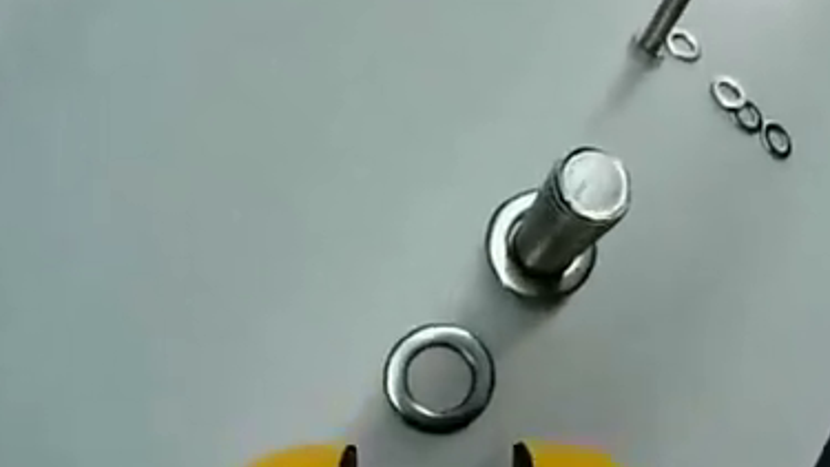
(1) Can you tell how far the silver washer at pixel (459, 341) is from the camera?
Solution: 6.0 inches
(2) Can you tell whether the silver washer at pixel (459, 341) is broader than 0.6 inches?
Solution: yes
